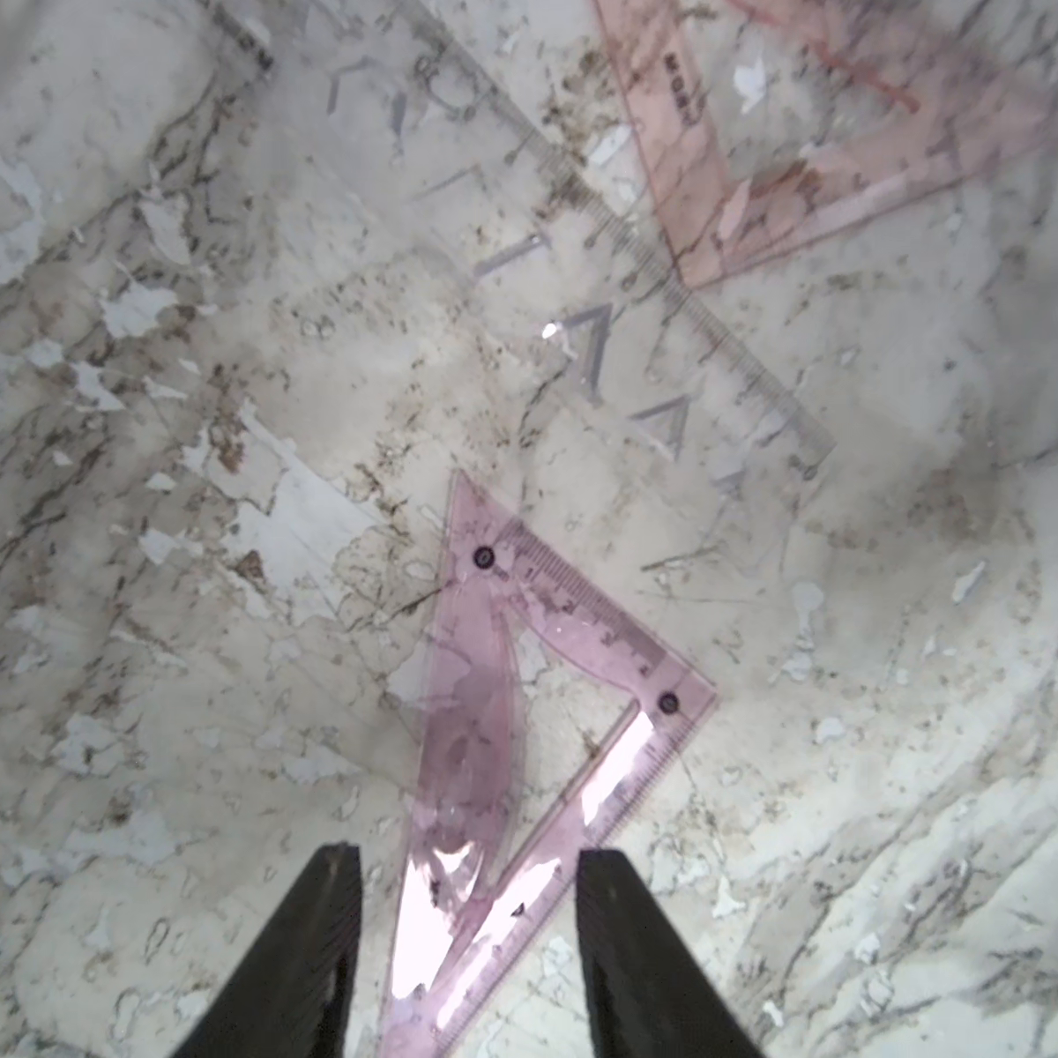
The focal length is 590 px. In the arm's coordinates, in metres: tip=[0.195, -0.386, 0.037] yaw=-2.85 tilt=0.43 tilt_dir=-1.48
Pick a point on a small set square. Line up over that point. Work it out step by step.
Small set square: pixel (465, 733)
Going straight down, the gripper lands at: (454, 801)
Error right in the picture: about 0.002 m
Error up in the picture: about 0.013 m
Picture right, in the arm's axes = (cos(yaw), sin(yaw)) = (cos(-2.85), sin(-2.85)) = (-0.958, -0.287)
Picture up, in the arm's axes = (-sin(yaw), cos(yaw)) = (0.287, -0.958)
Move = error right * picture right + error up * picture up = 0.002 * (-0.958, -0.287) + 0.013 * (0.287, -0.958) = (0.002, -0.013) m
Goal = tip + move = (0.195, -0.386) + (0.002, -0.013) = (0.197, -0.399) m
Distance to move = sqrt(0.002^2 + (-0.013)^2) = 0.013 m
Already lined up (within 0.02 m)? 0.013 < 0.02, so yes
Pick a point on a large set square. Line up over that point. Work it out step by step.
Large set square: pixel (694, 138)
Going straight down, the gripper lands at: (454, 801)
Error right in the picture: about 0.045 m
Error up in the picture: about 0.120 m
Picture right, in the arm's axes = (cos(yaw), sin(yaw)) = (cos(-2.85), sin(-2.85)) = (-0.958, -0.287)
Picture up, in the arm's axes = (-sin(yaw), cos(yaw)) = (0.287, -0.958)
Move = error right * picture right + error up * picture up = 0.045 * (-0.958, -0.287) + 0.120 * (0.287, -0.958) = (-0.009, -0.128) m
Goal = tip + move = (0.195, -0.386) + (-0.009, -0.128) = (0.186, -0.514) m
Distance to move = sqrt((-0.009)^2 + (-0.128)^2) = 0.128 m
Already lined up (within 0.02 m)? 0.128 >= 0.02, so no
